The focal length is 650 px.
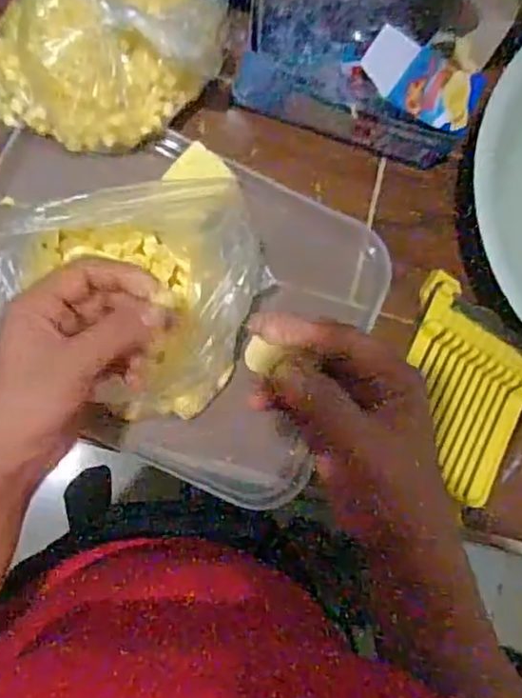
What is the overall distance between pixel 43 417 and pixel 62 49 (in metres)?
0.268

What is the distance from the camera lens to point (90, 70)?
18.12 inches

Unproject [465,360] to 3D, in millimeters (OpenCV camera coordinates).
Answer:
(162, 10, 528)

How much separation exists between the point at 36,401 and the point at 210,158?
254mm

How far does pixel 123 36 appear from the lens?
472 millimetres

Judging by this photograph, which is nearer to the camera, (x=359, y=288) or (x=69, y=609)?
(x=69, y=609)

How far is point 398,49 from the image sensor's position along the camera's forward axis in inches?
18.77

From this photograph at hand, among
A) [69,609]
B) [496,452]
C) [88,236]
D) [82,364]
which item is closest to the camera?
[82,364]

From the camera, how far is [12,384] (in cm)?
31.9

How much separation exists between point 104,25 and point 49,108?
70mm

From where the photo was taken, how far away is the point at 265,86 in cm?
49.7

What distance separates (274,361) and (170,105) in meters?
0.275

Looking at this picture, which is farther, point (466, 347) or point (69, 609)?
point (466, 347)

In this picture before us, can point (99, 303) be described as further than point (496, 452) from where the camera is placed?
No

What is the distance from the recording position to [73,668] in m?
0.376

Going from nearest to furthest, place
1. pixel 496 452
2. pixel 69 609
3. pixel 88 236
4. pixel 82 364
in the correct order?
pixel 82 364 < pixel 69 609 < pixel 88 236 < pixel 496 452

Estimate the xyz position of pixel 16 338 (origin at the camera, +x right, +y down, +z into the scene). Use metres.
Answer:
(-0.125, -0.005, 0.324)

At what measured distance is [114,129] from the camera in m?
0.488

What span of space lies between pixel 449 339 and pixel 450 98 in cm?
18.0

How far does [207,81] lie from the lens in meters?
0.524

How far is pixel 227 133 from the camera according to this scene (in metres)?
0.542

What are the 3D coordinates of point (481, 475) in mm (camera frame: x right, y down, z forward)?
(170, 98, 507)

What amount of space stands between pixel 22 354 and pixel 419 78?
0.351m
